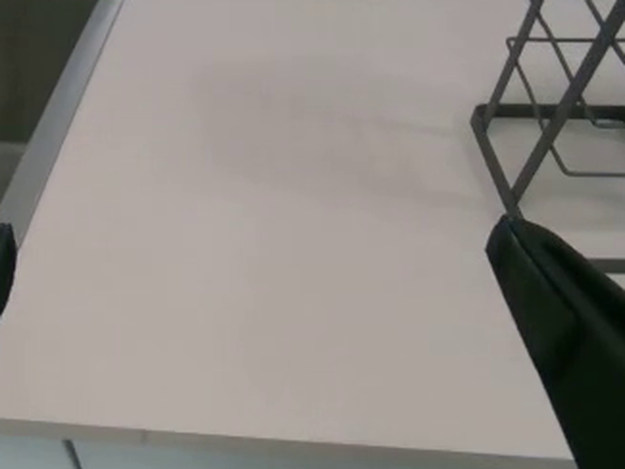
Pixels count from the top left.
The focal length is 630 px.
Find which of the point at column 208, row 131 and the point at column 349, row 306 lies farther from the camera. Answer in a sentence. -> The farther one is the point at column 208, row 131.
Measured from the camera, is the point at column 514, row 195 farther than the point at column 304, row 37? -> No
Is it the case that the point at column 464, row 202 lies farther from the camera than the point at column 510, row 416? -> Yes
